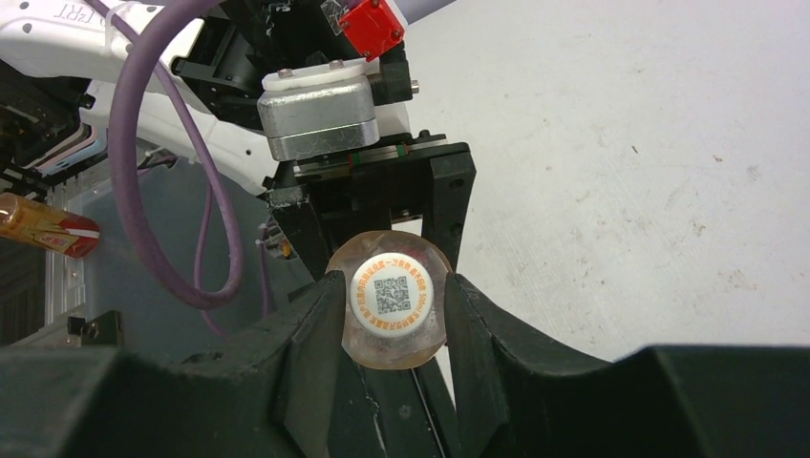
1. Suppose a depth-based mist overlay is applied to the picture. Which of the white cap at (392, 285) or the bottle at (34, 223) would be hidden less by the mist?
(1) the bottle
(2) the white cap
(2) the white cap
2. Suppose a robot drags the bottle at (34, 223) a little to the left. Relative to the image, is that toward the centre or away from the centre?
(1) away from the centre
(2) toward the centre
(1) away from the centre
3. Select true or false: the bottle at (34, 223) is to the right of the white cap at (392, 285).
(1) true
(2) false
(2) false
